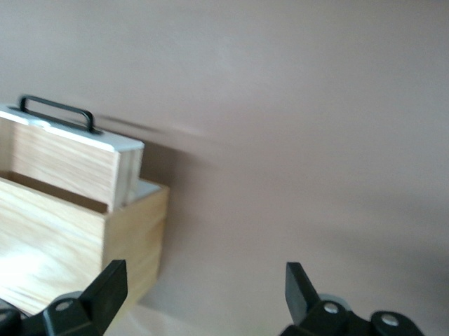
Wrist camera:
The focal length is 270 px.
[request] lateral offset of the handle from the gripper fingers (cm)? Tell me briefly.
[reply] Should be 22.3 centimeters left.
[request] how far ahead along the gripper direction is the handle
Use cm. Tell me briefly.
[reply] Approx. 31.9 centimeters.
